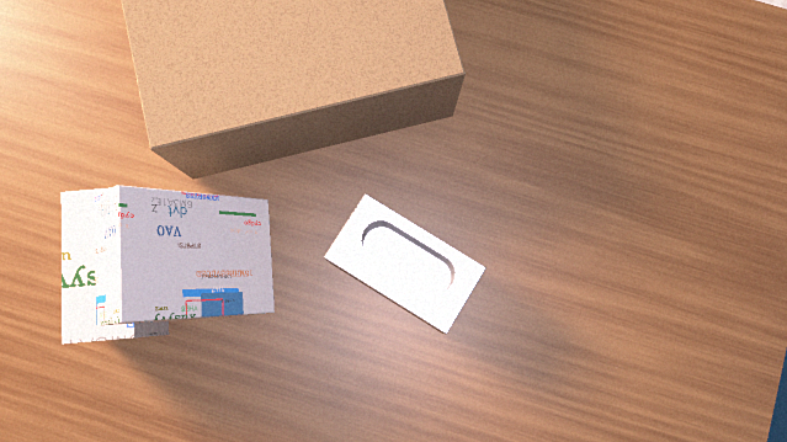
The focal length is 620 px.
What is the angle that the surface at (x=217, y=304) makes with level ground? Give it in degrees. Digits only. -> 47
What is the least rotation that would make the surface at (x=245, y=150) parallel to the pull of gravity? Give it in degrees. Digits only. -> 0
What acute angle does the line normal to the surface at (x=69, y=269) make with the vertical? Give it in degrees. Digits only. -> 0
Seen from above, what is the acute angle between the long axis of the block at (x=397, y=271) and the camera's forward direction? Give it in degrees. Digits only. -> 59
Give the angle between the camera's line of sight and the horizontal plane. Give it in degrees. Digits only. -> 81
